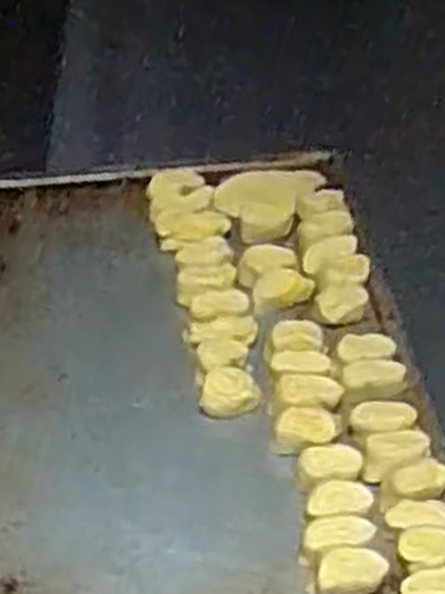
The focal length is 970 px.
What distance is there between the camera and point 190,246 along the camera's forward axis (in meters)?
0.768

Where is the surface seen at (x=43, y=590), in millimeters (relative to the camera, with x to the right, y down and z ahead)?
(-110, 178, 571)

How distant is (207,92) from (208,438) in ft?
1.063

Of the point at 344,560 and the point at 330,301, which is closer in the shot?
the point at 344,560

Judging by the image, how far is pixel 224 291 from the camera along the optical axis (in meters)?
0.740

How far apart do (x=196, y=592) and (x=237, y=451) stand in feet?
0.353

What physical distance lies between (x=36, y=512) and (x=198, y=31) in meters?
0.365

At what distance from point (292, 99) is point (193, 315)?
0.261 m

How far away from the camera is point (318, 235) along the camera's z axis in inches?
30.60

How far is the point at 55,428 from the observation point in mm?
679

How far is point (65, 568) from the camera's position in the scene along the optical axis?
0.583 meters

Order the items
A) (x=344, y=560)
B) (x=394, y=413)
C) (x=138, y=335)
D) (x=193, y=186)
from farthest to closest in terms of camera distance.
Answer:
(x=193, y=186) > (x=138, y=335) > (x=394, y=413) > (x=344, y=560)

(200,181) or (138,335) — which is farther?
(200,181)

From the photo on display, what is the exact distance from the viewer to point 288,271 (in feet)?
2.451

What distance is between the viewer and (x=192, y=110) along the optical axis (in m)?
0.873

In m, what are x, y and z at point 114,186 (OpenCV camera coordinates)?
(-0.092, -0.093, 0.841)

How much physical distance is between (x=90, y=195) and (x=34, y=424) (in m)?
0.241

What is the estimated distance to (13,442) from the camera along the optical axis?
665 millimetres

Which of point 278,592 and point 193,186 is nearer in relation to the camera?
point 278,592

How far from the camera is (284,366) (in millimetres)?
673

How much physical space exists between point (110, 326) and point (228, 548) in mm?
220

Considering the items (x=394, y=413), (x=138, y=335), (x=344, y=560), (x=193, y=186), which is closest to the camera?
(x=344, y=560)

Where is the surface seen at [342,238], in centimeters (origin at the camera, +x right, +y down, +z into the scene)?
(9.4, -4.4, 77.4)
